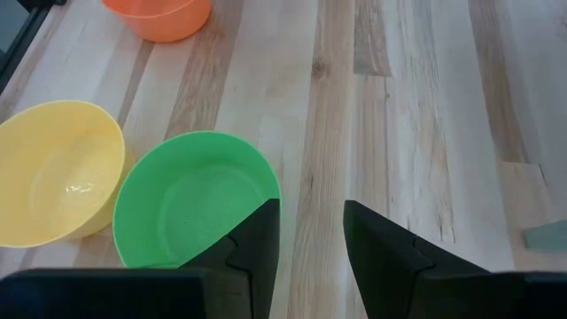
Prompt: How much up or down, in gripper terms, separates the jaws' aim from the glossy orange-red plastic mini bowl at (164,20)? A rough figure will do.
Response: up 87mm

Prompt: Check the distance from my fingertips to the yellow bowl at (66,158). A rough figure will do.
Response: 271mm

Prompt: Looking down from my wrist, is the glossy orange-red plastic mini bowl at (164,20) off to my left? True or false?
Response: true

Prompt: What is the distance that the fingertips are from the small glossy green plastic bowl at (201,181)? A rough figure will do.
Response: 171mm

